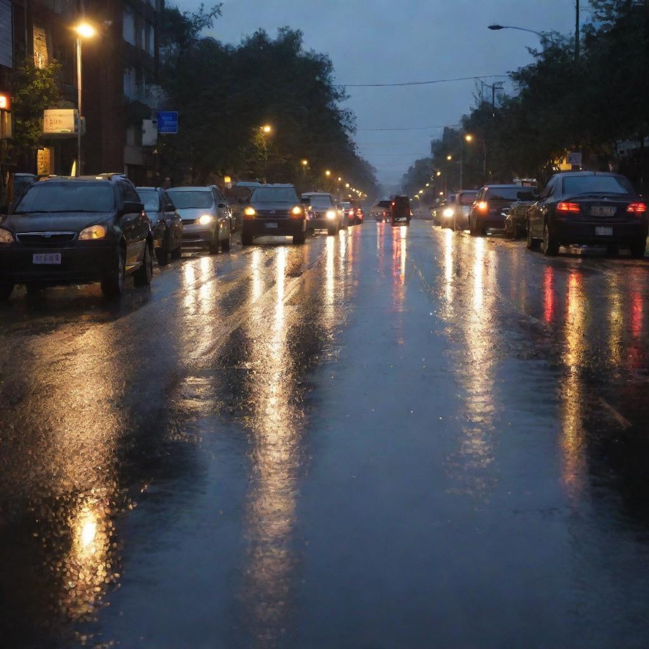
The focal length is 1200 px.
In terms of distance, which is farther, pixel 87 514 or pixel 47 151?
pixel 47 151

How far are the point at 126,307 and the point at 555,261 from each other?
11894 mm

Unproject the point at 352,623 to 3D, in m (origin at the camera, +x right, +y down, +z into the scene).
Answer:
(0.09, 1.00, 4.01)

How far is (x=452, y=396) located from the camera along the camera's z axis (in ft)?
27.8

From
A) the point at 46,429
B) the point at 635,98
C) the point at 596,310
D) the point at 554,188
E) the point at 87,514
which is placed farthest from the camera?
the point at 635,98

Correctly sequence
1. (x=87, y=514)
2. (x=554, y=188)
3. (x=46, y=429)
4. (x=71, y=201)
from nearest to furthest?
1. (x=87, y=514)
2. (x=46, y=429)
3. (x=71, y=201)
4. (x=554, y=188)

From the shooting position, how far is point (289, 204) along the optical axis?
3491cm

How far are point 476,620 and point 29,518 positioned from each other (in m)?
2.30

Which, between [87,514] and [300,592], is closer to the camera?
[300,592]

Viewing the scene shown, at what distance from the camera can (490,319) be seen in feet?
44.3

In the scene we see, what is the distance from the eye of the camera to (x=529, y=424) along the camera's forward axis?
293 inches

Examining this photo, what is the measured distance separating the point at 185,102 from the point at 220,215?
94.1 feet

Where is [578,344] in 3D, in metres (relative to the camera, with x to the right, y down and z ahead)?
(2.43, 0.19, 11.47)

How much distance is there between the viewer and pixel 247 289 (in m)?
17.9

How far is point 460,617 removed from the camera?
4066 mm

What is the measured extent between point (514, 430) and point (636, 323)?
21.3 ft

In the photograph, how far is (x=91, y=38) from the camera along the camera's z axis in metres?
55.4

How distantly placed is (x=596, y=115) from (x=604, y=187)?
44.8ft

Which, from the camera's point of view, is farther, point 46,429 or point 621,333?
point 621,333

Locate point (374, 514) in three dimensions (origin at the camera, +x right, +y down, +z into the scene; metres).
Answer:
(0.22, 0.85, 5.39)

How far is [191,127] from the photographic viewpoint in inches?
2255

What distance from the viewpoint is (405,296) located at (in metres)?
16.4

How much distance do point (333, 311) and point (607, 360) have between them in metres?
4.72
